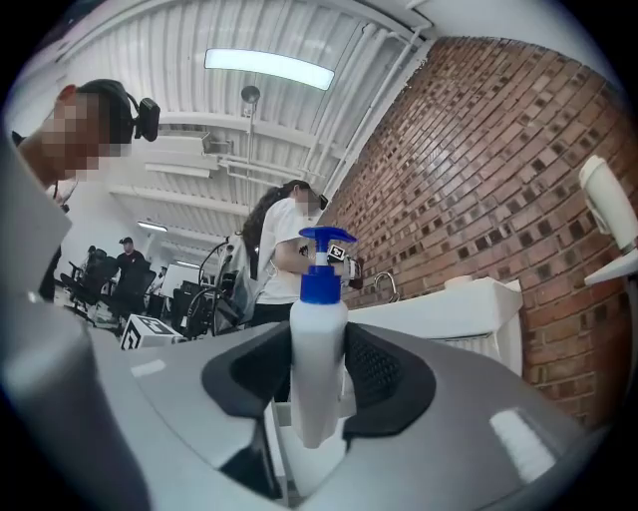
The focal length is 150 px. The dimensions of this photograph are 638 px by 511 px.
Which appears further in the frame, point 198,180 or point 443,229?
point 198,180

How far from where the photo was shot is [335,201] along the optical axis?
6.502ft

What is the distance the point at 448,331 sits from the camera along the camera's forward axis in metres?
0.116

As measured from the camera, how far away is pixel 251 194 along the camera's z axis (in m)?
2.624

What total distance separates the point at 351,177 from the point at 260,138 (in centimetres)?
137.6

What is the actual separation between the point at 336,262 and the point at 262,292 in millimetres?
316

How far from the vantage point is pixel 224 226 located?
339.9 centimetres

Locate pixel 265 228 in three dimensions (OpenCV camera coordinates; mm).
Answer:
(-216, -98, 575)

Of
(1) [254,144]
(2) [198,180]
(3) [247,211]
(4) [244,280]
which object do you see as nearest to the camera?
(4) [244,280]

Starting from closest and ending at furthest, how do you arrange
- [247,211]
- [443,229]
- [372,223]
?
[443,229], [372,223], [247,211]

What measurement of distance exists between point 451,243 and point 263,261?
77.2 centimetres

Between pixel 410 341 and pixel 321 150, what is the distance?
219.8cm

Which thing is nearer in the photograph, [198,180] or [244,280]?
[244,280]

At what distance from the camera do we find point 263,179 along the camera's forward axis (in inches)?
88.42

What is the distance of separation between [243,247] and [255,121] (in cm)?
192.2

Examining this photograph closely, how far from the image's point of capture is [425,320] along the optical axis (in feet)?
0.476

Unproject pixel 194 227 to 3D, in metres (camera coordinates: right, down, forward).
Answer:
(-3.390, -0.696, 3.365)

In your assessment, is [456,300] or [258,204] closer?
[456,300]

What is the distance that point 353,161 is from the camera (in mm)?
1622

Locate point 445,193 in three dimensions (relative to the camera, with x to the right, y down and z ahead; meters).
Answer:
(0.594, -0.283, 0.566)

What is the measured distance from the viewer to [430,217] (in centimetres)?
64.1

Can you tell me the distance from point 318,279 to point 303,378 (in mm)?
80

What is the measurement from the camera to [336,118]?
133.7 cm
